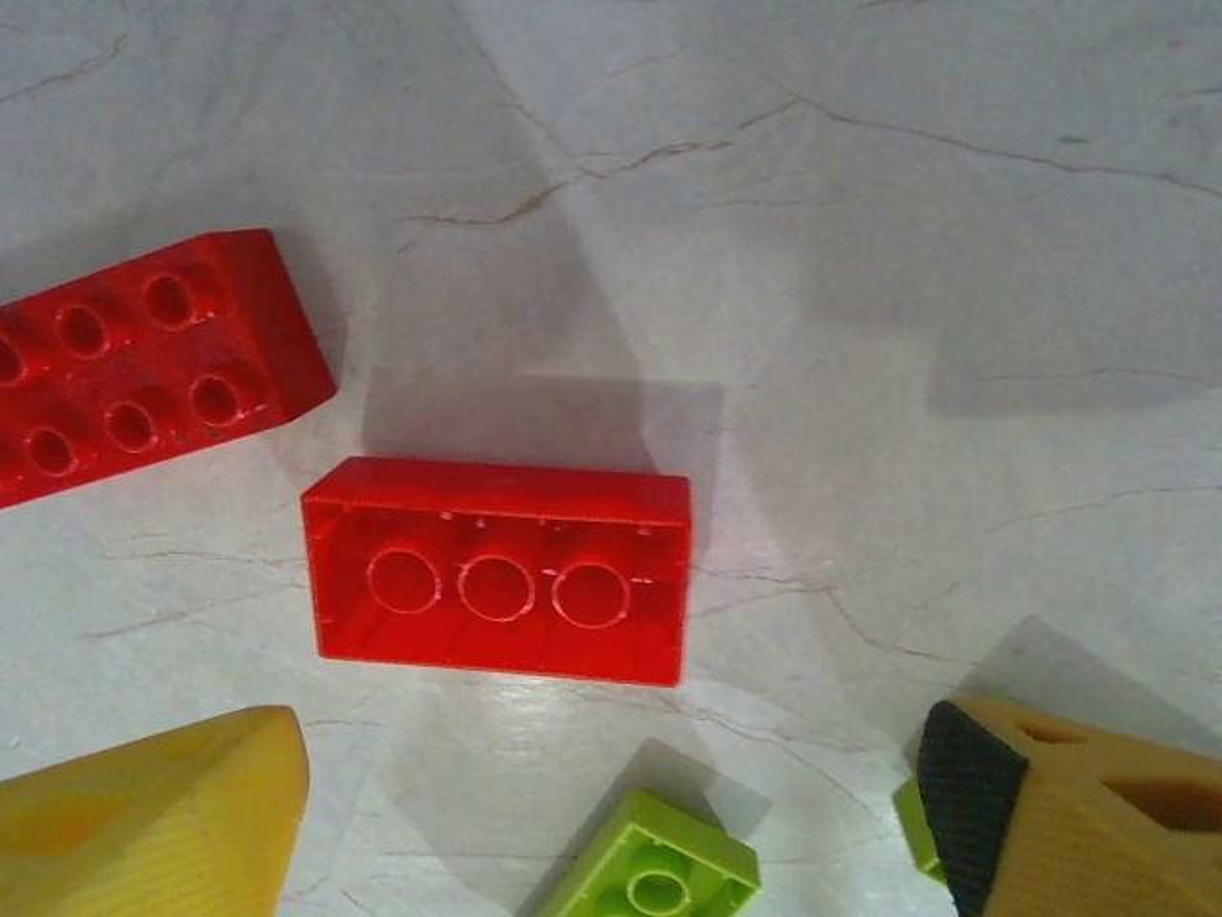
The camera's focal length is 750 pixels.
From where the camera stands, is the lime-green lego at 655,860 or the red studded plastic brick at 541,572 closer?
red studded plastic brick

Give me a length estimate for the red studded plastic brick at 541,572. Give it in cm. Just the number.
6.4

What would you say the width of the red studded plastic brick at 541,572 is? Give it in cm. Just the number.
3.5

